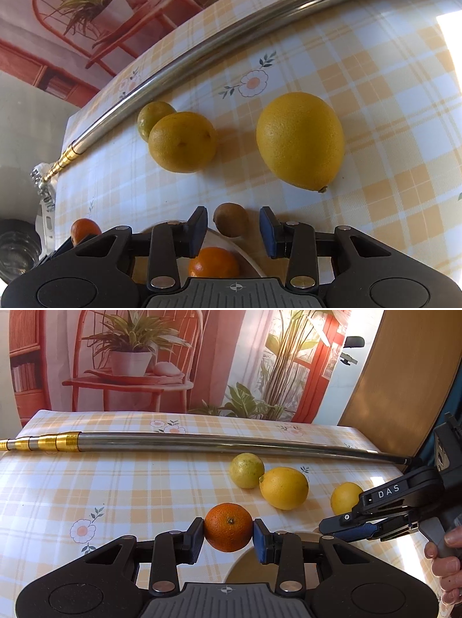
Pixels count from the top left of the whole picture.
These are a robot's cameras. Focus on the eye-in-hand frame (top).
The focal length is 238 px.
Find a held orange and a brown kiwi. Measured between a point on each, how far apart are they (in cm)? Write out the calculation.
Held orange: pixel (84, 229), depth ~ 18.0 cm
Brown kiwi: pixel (231, 219), depth ~ 16.8 cm
Difference in the image plane ~ 13.8 cm
Depth difference = 18.0 - 16.8 = 1.2 cm
Straight-line distance = sqrt(difference in the image plane**2 + depth difference**2) = sqrt(13.8**2 + 1.2**2) = 13.9 cm
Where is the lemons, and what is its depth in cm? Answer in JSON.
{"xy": [300, 140], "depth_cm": 12.4}
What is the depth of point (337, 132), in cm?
12.6
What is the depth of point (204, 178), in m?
0.216
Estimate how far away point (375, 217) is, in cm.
13.2
